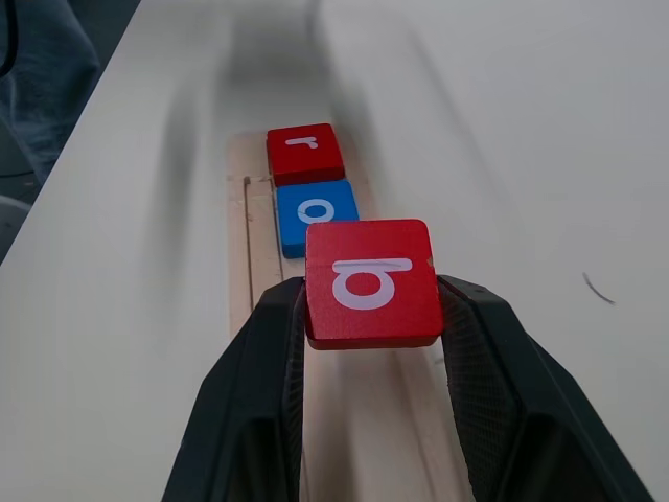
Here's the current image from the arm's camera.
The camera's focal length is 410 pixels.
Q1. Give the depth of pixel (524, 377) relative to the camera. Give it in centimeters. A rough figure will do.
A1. 6 cm

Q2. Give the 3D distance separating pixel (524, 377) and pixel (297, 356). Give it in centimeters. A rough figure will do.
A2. 4 cm

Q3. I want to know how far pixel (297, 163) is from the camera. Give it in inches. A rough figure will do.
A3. 7 in

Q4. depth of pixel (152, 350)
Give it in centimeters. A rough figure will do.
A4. 15 cm

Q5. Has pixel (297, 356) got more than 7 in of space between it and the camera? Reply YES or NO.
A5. NO

